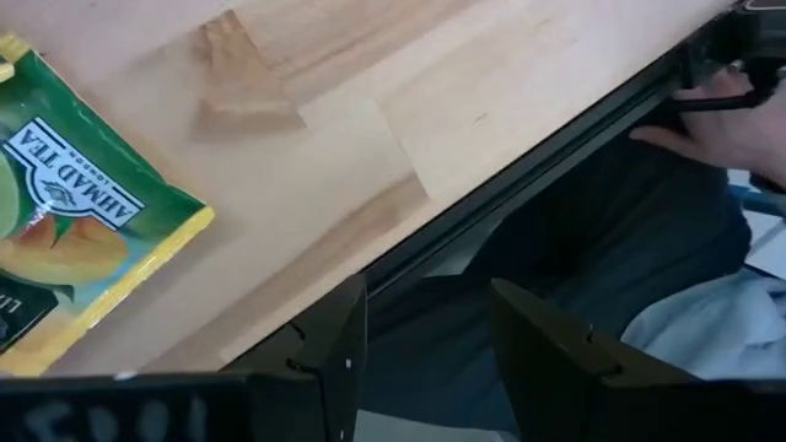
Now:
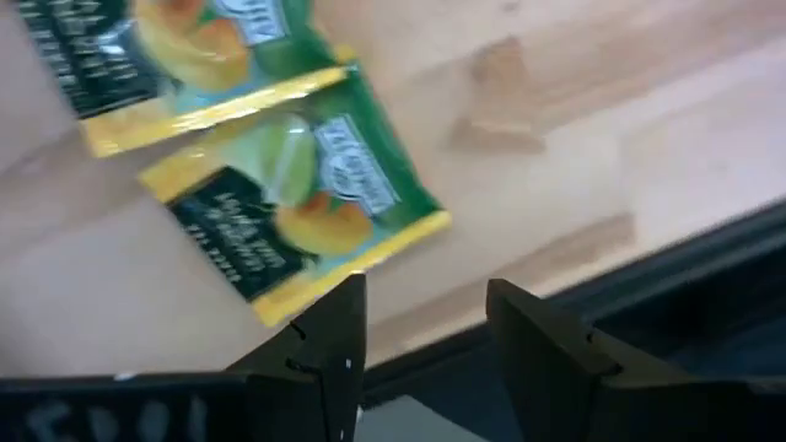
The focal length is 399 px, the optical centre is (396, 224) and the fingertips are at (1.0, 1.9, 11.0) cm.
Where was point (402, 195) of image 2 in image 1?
[145, 199]
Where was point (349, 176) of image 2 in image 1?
[69, 189]
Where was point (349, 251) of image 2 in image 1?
[108, 273]
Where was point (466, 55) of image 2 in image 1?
[181, 37]
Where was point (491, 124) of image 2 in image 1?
[237, 106]
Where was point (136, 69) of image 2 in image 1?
out of view
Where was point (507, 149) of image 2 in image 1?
[264, 130]
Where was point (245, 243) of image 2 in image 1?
out of view
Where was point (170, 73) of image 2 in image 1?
out of view
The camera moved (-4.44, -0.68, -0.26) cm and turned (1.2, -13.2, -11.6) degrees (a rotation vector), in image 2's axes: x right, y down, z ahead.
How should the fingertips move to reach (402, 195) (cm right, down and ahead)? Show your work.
In image 1: (145, 199)
Lens distortion: small
With the camera's turn undone = (145, 199) rotated by (-1.2, 13.2, 11.6) degrees = (267, 173)
Disparity in x = 267 − 402 = -135 px
Pixels from centre = 267 − 396 = -129 px
Depth = (focal length × move right − pixels from centre × move ahead) / disparity = (399 × (-4.44) − (-129) × (-0.26)) / (-135) = (-1771.56 − 33.54) / (-135) = -1805.1 / (-135) = 13.4 cm
Right of the camera = (x − centre x) × depth / focal length = (402 − 396) × 13.4 / 399 = 0.2 cm
Down from the camera = (y − centre y) × depth / focal length = (195 − 224) × 13.4 / 399 = -1.0 cm
From the fingertips = (right, down, depth) − fingertips = (0.2, -1.0, 13.4) − (1.0, 1.9, 11.0) = (-0.8, -2.9, 2.4) cm
Would the fingertips close on that exact spot? no
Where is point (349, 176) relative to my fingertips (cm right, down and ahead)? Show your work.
In image 1: (69, 189)
Lens distortion: small
With the camera's turn undone = (69, 189) rotated by (-1.2, 13.2, 11.6) degrees = (211, 154)
Disparity in x = 211 − 349 = -138 px
Pixels from centre = 211 − 396 = -185 px
Depth = (focal length × move right − pixels from centre × move ahead) / disparity = (399 × (-4.44) − (-185) × (-0.26)) / (-138) = (-1771.56 − 48.1) / (-138) = -1819.66 / (-138) = 13.2 cm
Right of the camera = (x − centre x) × depth / focal length = (349 − 396) × 13.2 / 399 = -1.6 cm
Down from the camera = (y − centre y) × depth / focal length = (176 − 224) × 13.2 / 399 = -1.6 cm
From the fingertips = (right, down, depth) − fingertips = (-1.6, -1.6, 13.2) − (1.0, 1.9, 11.0) = (-2.6, -3.5, 2.2) cm
Would the fingertips close on that exact spot? no
